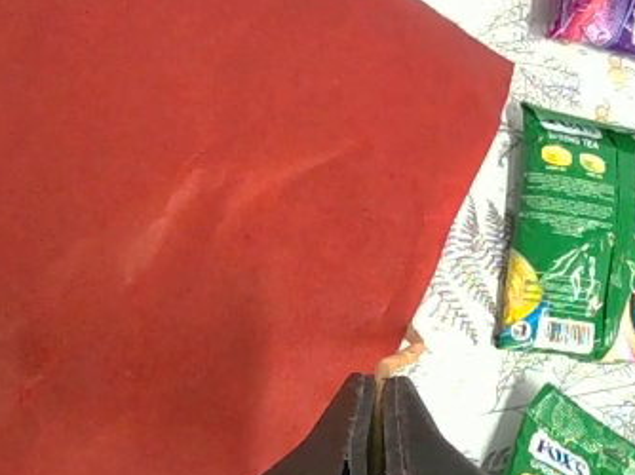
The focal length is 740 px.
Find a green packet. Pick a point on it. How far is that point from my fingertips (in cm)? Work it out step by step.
Where the fingertips would meet: pixel (375, 389), depth ≈ 14.9 cm
Green packet: pixel (611, 196), depth ≈ 43.7 cm
Forward = object depth - fingertip depth = 43.7 - 14.9 = 28.8 cm
Right of the fingertips ≈ 13.2 cm
Down from the fingertips ≈ -7.8 cm
Straight-line distance = √(forward² + right² + down²) = √(28.8² + 13.2² + (-7.8)²) = 32.6 cm
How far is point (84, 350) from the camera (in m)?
0.230
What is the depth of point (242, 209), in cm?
24.6
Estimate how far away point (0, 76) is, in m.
0.228
